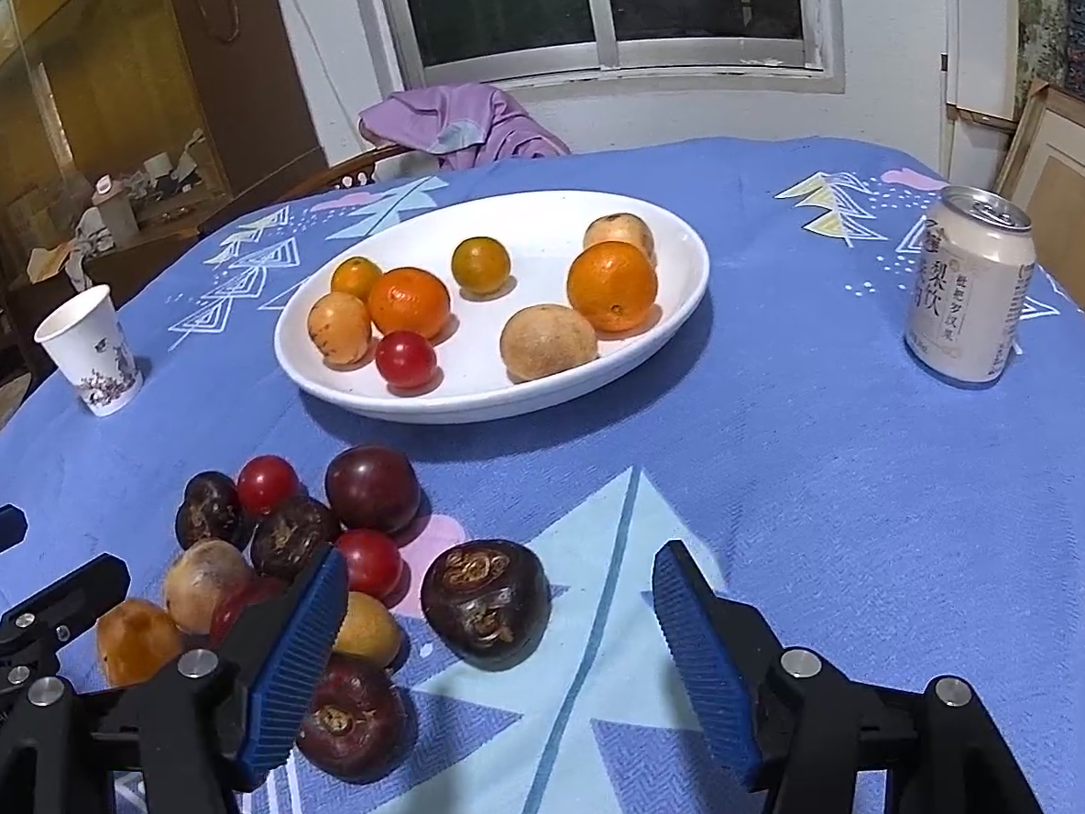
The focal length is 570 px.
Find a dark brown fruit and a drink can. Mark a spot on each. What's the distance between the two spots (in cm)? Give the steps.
Dark brown fruit: pixel (487, 594), depth ~ 17.5 cm
Drink can: pixel (975, 268), depth ~ 18.6 cm
Difference in the image plane ~ 25.5 cm
Depth difference = 18.6 - 17.5 = 1.1 cm
Straight-line distance = sqrt(difference in the image plane**2 + depth difference**2) = sqrt(25.5**2 + 1.1**2) = 25.5 cm
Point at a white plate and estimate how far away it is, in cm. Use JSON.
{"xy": [542, 226], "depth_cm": 40.5}
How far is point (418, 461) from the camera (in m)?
0.262
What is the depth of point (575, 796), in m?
0.137
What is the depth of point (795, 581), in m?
0.175
